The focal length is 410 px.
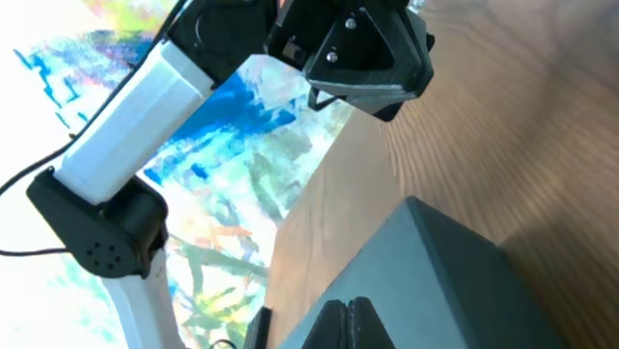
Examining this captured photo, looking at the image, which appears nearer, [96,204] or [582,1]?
[582,1]

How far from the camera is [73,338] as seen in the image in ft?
4.998

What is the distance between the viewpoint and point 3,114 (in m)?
1.184

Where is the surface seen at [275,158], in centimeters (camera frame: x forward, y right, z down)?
(134.9, -10.7, -5.3)

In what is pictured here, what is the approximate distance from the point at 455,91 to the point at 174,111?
329 millimetres

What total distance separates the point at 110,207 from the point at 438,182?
338mm

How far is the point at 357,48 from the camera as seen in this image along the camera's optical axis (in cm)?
23.4

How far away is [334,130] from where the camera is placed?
1285 mm

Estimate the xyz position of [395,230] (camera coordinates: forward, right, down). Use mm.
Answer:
(262, 57, 37)

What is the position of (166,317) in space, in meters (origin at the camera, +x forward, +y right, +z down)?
(0.511, -0.174, 0.176)

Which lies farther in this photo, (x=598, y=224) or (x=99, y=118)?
(x=99, y=118)

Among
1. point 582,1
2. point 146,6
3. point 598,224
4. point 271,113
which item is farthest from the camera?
point 271,113

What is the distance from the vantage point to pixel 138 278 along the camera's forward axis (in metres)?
0.453

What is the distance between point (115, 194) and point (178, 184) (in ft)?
3.346

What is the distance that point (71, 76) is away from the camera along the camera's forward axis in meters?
1.137

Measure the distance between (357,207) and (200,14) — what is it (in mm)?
390

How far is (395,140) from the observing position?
0.603m

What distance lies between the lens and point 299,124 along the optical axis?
128.8 cm

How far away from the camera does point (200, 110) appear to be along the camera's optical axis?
128.8 cm

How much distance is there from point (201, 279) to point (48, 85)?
855 millimetres

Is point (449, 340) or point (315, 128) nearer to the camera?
point (449, 340)

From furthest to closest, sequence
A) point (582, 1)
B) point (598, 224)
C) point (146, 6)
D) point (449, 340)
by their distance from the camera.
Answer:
point (146, 6) > point (582, 1) > point (598, 224) > point (449, 340)

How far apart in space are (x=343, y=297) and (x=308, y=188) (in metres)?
0.750
